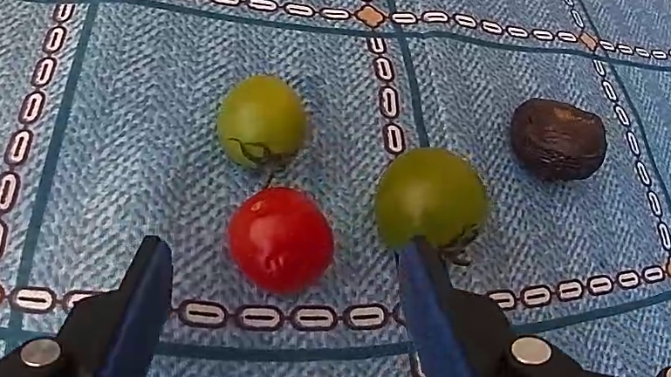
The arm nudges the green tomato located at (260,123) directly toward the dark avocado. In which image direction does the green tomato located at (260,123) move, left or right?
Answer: Right.
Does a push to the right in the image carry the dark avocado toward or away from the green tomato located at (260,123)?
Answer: Away from.
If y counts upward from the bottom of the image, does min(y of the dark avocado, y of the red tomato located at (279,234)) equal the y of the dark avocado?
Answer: No.
